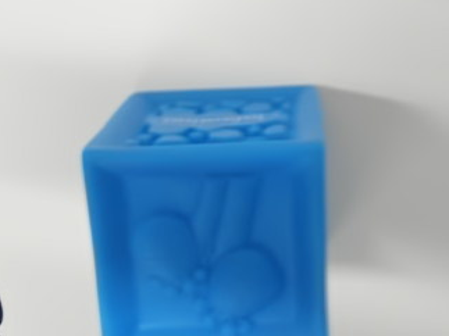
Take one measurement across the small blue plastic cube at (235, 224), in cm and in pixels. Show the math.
True size ≈ 5.3 cm
Edge pixels: (92, 230), (324, 221)
Size in the image = √((324 − 92)² + (230 − 221)²) = 232 px
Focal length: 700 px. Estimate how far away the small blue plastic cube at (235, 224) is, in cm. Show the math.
Distance from the camera = focal length × true size / size in the image = 700 × 5.3 / 232 = 16.0 cm
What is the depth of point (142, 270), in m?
0.164
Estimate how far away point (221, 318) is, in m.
0.167
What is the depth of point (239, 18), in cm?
19.9
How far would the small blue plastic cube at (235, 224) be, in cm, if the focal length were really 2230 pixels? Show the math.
Distance from the camera = focal length × true size / size in the image = 2230 × 5.3 / 232 = 50.9 cm
